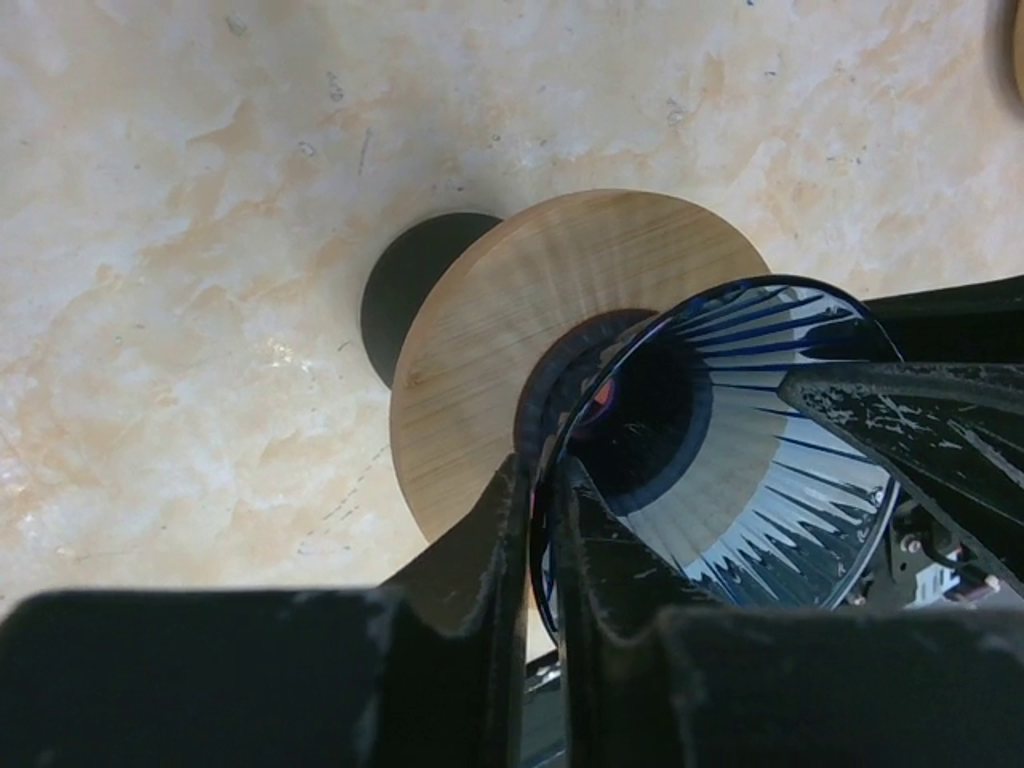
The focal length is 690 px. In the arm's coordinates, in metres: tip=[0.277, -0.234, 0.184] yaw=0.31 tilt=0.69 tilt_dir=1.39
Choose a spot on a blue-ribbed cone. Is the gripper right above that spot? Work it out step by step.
Blue-ribbed cone: at (757, 440)
Where the gripper would land: (503, 433)
Error right in the picture ~ 0.066 m
Error up in the picture ~ -0.006 m
Picture right, in the arm's axes = (cos(yaw), sin(yaw)) = (cos(0.31), sin(0.31)) = (0.952, 0.305)
Picture up, in the arm's axes = (-sin(yaw), cos(yaw)) = (-0.305, 0.952)
Move = error right * picture right + error up * picture up = 0.066 * (0.952, 0.305) + (-0.006) * (-0.305, 0.952) = (0.065, 0.014) m
Goal = tip + move = (0.277, -0.234) + (0.065, 0.014) = (0.342, -0.220) m
Distance to move = sqrt(0.065**2 + 0.014**2) = 0.066 m
Lined up (within 0.02 m)? 0.066 >= 0.02, so no
